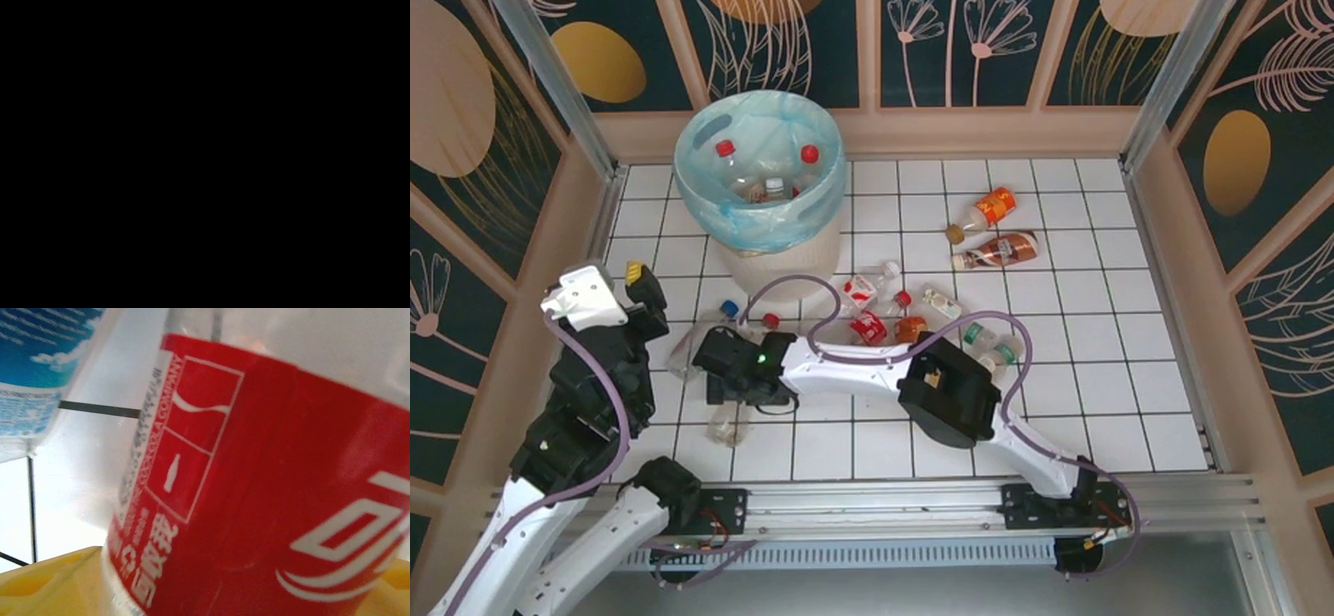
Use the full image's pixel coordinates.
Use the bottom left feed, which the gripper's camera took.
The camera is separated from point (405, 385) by 7.5 centimeters.
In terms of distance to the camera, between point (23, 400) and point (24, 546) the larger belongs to point (24, 546).
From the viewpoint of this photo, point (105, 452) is 11.8 centimeters away.
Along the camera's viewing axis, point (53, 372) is 9.4 centimeters out.
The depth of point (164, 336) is 9.8 centimeters.
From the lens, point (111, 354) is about 10.7 centimeters away.
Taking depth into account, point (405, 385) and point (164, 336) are 8.3 centimeters apart.
